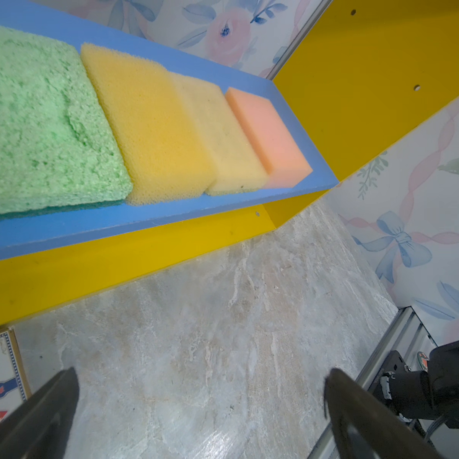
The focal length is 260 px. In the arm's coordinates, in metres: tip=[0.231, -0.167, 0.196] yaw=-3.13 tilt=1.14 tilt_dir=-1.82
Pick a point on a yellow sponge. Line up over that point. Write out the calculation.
Yellow sponge: pixel (166, 158)
Going straight down, the gripper lands at: (93, 410)
Error right in the picture ≈ -0.015 m (measured parallel to the ground, though from here the point appears right of the landing spot)
Error up in the picture ≈ 0.124 m
Picture right, in the arm's axes = (cos(yaw), sin(yaw)) = (cos(-3.13), sin(-3.13)) = (-1.000, -0.012)
Picture up, in the arm's axes = (-sin(yaw), cos(yaw)) = (0.012, -1.000)
Move = error right × picture right + error up × picture up = -0.015 × (-1.000, -0.012) + 0.124 × (0.012, -1.000) = (0.016, -0.124) m
Target = tip + move = (0.231, -0.167) + (0.016, -0.124) = (0.247, -0.291) m
Distance to move = √(0.016² + (-0.124)²) = 0.125 m
Already lined up (within 0.02 m)? 0.125 ≥ 0.02, so no
